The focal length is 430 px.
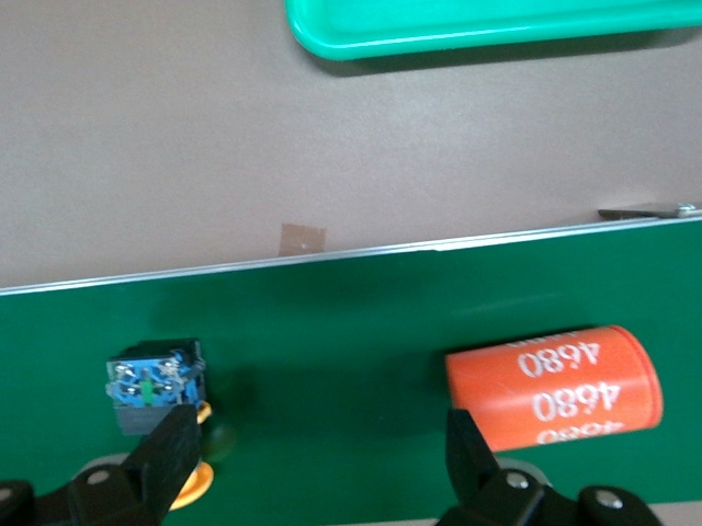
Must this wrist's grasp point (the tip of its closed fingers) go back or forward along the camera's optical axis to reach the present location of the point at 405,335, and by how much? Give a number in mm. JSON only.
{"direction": "forward", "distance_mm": 48}

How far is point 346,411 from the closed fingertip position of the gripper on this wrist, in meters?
0.058

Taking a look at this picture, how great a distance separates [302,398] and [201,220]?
0.137 m

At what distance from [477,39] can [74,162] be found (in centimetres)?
26.3

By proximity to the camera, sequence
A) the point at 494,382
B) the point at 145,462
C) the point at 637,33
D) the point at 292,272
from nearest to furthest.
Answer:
the point at 145,462, the point at 494,382, the point at 292,272, the point at 637,33

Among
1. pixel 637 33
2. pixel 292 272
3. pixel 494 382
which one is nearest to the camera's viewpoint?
pixel 494 382

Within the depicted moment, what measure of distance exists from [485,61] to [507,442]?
21.2 cm

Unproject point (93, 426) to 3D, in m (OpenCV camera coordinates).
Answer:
(-0.142, 0.088, 0.229)

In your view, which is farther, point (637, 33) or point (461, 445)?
point (637, 33)

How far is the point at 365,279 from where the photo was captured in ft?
0.685

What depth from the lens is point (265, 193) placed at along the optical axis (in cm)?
27.4

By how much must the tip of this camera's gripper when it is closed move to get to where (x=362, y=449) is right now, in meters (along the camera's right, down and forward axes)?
(0.015, 0.038, 0.058)

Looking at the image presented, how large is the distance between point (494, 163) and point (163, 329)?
0.214 meters

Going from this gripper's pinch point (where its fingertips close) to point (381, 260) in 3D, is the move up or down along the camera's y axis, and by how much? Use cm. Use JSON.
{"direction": "up", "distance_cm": 6.2}

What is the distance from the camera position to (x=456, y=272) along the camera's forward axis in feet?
0.676

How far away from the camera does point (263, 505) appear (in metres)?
0.230

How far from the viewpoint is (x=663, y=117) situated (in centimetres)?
25.4

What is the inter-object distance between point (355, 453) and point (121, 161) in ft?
0.765

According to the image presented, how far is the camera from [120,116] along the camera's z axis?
0.271 metres

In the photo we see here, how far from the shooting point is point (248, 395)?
0.221 metres

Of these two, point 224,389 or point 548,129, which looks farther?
point 548,129

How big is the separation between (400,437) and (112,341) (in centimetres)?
15.9

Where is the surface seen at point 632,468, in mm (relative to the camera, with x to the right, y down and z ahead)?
(145, 106, 218)

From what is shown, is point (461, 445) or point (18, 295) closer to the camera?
point (461, 445)

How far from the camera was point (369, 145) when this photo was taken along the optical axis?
26.6 cm

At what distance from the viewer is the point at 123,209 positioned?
0.923ft

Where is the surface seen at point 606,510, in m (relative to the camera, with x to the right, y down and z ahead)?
(0.055, 0.054, 0.092)
